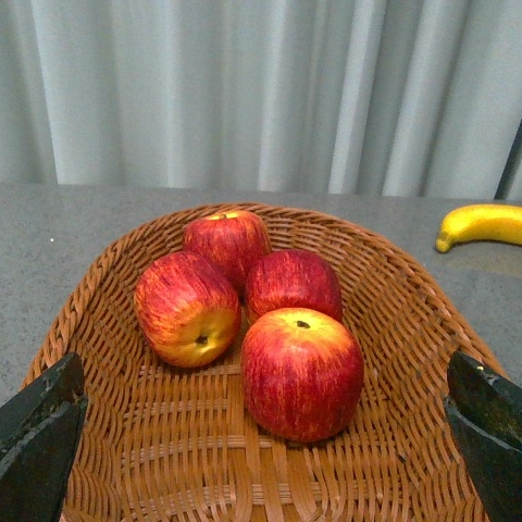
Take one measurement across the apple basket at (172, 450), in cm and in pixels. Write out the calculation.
Actual span ≈ 23.7 cm
Edge pixels: (32, 362), (497, 362)
Span in pixels = 497 - 32 = 465 px
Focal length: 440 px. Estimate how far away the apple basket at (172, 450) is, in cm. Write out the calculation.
Depth = focal length * actual span / span in pixels = 440 * 23.7 / 465 = 22.4 cm
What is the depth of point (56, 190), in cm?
62.4
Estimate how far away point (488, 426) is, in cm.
8.2
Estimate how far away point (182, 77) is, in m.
0.564
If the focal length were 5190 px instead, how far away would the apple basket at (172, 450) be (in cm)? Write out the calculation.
Depth = focal length * actual span / span in pixels = 5190 * 23.7 / 465 = 264.5 cm
